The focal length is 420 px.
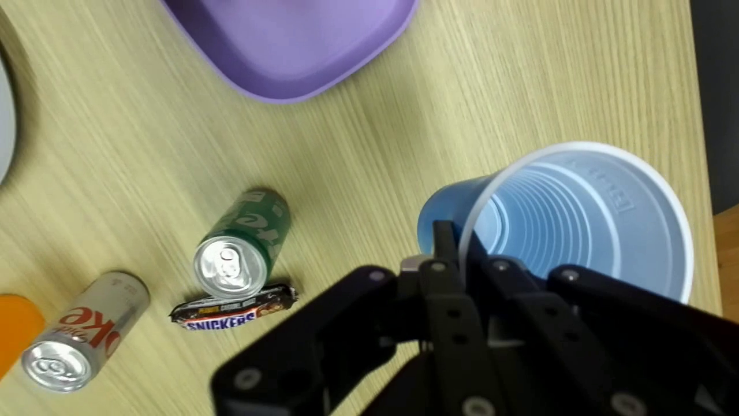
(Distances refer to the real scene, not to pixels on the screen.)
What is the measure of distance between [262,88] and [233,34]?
0.163 feet

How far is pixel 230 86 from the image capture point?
14.25 inches

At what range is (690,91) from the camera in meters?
0.369

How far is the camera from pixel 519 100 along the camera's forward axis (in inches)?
14.57

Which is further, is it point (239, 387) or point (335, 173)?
point (335, 173)

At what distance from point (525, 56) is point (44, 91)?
0.410 metres

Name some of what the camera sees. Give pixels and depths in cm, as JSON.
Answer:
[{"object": "chocolate bar", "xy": [234, 312], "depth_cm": 41.5}]

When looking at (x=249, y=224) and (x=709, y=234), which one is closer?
(x=249, y=224)

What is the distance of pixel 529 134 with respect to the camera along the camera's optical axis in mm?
382

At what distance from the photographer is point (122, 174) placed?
1.283 feet

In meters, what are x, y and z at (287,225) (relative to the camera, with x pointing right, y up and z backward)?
(-0.077, -0.016, -0.386)

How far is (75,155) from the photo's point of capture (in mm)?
384

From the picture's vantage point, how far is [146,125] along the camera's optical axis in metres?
0.374

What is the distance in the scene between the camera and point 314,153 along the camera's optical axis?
0.386m

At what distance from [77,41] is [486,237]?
359mm

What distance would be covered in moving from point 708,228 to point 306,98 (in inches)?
16.21

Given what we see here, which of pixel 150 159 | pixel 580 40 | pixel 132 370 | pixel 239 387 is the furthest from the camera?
pixel 132 370

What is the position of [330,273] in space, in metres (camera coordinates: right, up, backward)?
(-0.043, -0.066, -0.435)
